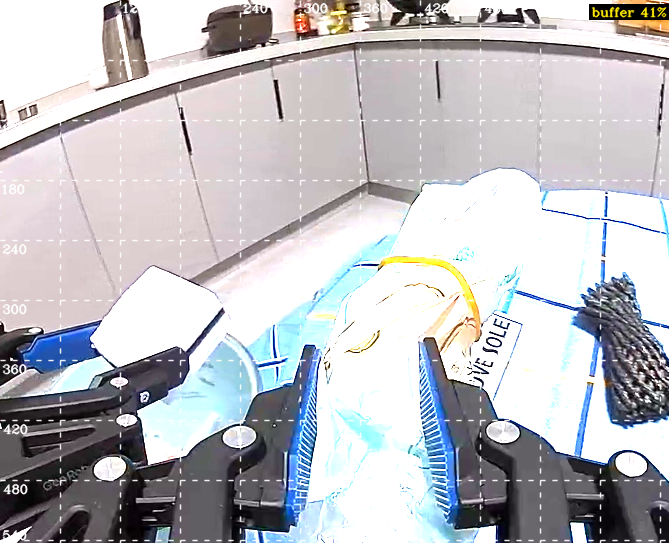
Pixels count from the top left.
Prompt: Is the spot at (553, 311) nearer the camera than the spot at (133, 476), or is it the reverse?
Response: the spot at (133, 476)

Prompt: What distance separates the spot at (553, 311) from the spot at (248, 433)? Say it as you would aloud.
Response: twelve inches

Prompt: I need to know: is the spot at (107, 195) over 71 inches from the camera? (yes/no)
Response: no

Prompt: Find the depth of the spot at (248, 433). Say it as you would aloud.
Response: three inches

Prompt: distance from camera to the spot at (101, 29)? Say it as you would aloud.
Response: fifty-four inches

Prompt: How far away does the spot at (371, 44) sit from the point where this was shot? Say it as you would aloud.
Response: sixty-three inches

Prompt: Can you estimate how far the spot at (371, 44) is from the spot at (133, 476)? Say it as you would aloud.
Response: seventy-two inches

